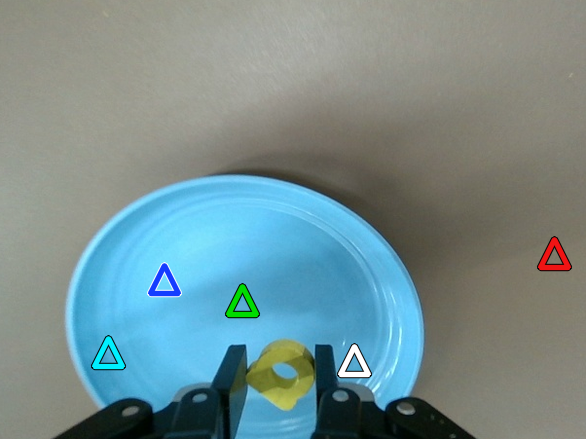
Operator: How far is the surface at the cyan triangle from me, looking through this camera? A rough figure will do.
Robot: 22 cm.
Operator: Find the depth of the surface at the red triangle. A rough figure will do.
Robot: 21 cm.
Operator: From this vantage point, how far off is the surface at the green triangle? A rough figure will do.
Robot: 22 cm.
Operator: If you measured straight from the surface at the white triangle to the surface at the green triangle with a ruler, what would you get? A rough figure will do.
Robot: 8 cm.
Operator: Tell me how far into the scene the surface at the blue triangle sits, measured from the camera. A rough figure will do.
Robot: 22 cm.
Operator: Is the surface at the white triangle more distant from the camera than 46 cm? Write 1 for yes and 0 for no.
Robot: 0
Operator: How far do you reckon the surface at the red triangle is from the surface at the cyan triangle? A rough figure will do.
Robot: 27 cm.
